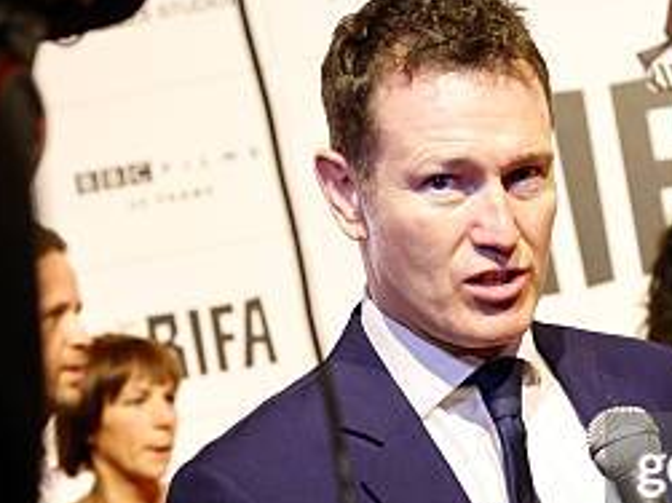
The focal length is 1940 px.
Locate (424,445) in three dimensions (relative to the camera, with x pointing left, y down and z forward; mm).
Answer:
(-102, 224, 2227)

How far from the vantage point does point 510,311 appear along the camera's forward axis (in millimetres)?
2322

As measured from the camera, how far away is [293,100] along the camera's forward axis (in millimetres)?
4204

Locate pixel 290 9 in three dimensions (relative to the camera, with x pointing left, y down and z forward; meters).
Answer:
(0.10, -0.53, 4.26)

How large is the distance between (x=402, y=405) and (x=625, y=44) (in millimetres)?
2080

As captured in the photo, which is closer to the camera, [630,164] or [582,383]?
[582,383]

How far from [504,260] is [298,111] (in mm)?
1920

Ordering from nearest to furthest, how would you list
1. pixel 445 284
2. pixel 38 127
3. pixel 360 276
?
1. pixel 38 127
2. pixel 445 284
3. pixel 360 276

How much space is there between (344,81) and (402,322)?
1.06 ft

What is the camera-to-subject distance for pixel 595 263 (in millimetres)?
4142

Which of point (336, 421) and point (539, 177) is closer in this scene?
point (336, 421)

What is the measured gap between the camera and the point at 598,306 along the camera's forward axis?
412 centimetres

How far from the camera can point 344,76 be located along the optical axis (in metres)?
2.45

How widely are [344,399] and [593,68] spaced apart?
2.05 meters

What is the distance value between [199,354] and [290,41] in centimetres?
71

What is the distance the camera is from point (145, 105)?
14.2ft

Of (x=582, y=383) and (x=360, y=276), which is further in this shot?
(x=360, y=276)

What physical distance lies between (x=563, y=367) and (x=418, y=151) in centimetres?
33

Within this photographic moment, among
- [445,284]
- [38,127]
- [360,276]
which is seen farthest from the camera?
[360,276]

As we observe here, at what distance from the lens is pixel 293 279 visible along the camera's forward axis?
425cm

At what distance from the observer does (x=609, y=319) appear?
411 cm

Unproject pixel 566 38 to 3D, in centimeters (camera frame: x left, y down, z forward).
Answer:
(-50, -46, 418)

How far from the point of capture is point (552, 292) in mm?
4138
